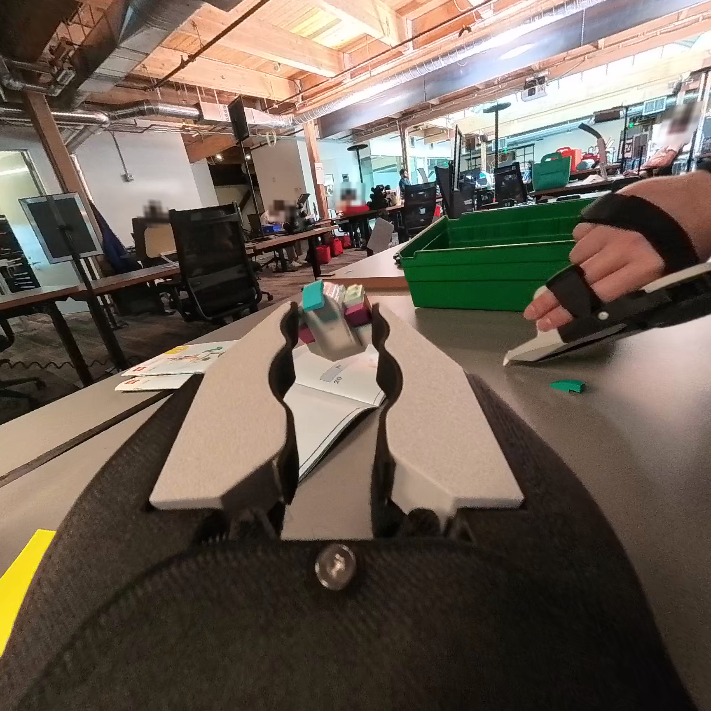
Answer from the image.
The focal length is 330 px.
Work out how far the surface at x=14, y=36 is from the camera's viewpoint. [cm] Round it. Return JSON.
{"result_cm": 291}
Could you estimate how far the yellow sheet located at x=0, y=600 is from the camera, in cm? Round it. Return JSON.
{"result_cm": 19}
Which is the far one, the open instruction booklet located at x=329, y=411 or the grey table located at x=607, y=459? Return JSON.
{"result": "open instruction booklet"}
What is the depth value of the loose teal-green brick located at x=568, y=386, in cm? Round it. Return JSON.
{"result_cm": 30}
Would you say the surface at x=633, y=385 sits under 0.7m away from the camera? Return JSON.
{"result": true}
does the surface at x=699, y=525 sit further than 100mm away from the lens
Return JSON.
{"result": true}
